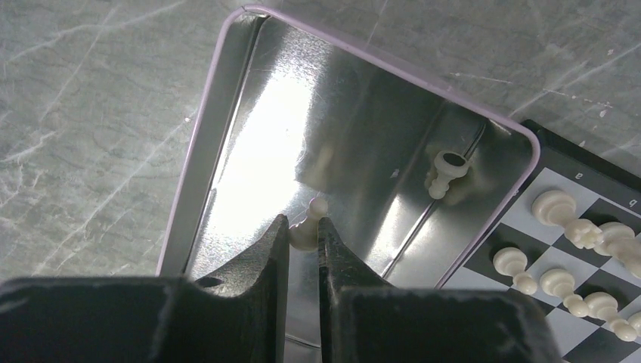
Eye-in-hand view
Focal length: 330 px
Question: the board at <593, 337> or pixel <316, 105> nearer to camera
Answer: pixel <316, 105>

Question: Say the depth of pixel <540, 224>. (Unit: cm) Just the number.
Answer: 16.1

Question: Need the farther of pixel <465, 71> and pixel <179, 237> from the camera.
Answer: pixel <179, 237>

Question: Is pixel <170, 133> out past 9cm from the camera? Reply YES or NO.
Answer: YES

Question: Please report the distance between the lens and pixel <504, 131>. (Unit: cm) Just the number.
Answer: 14.3

Question: Please tell me the depth of pixel <72, 58> as seen from the camera. (Unit: cm) Just the number.
Answer: 15.6

